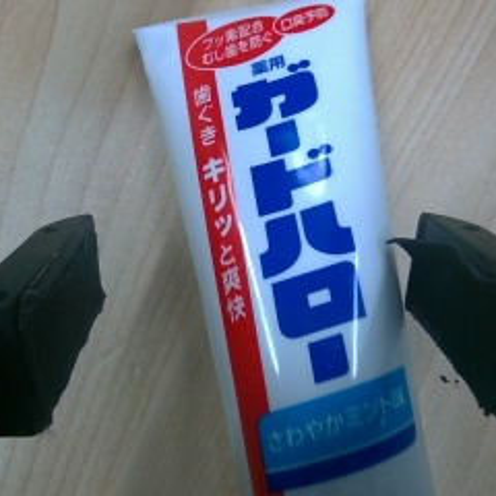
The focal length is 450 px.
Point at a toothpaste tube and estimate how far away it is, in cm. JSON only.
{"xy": [257, 71], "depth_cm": 10.9}
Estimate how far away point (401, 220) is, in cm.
12.3
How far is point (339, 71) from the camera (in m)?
0.106
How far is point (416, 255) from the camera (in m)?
0.095
